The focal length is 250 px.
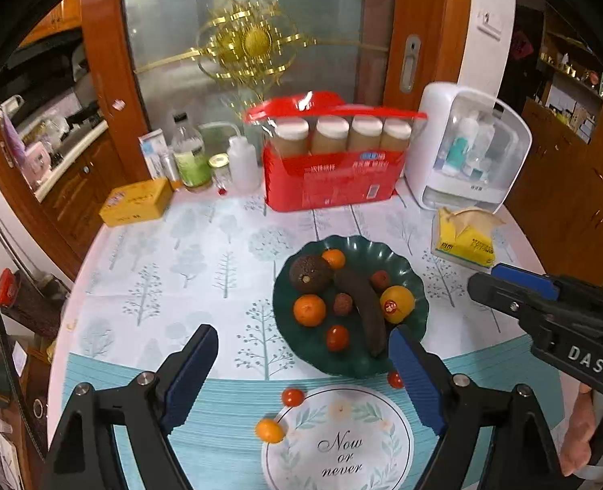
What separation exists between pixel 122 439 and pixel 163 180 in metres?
0.55

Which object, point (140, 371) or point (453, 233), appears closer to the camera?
point (140, 371)

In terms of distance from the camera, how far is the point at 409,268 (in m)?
0.39

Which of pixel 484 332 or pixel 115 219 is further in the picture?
pixel 115 219

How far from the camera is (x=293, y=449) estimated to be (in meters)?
0.23

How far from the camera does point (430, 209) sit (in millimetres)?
520

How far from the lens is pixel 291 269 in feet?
1.15

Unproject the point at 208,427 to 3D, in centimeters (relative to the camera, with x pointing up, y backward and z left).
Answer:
(-24.1, -24.8, 12.5)

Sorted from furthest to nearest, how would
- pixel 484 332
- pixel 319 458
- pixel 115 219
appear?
1. pixel 115 219
2. pixel 484 332
3. pixel 319 458

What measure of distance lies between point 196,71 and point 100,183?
1278 mm

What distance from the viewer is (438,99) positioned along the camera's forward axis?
358 mm

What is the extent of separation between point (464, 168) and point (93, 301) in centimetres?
82.6

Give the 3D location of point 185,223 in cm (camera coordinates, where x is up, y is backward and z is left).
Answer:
(4.9, -48.9, 24.8)

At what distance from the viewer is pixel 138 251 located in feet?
1.45

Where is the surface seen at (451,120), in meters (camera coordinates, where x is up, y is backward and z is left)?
(0.242, -0.366, -0.284)

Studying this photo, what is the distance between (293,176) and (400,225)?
0.24 m

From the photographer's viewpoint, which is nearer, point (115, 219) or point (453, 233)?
point (453, 233)

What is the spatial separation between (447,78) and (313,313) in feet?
2.04

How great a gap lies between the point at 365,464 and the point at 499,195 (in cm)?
59.4

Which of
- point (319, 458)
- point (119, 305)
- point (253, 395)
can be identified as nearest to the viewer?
point (319, 458)

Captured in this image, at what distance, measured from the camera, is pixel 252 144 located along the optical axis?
49.8cm

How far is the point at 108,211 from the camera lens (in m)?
0.46

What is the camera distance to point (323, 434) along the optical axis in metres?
0.25
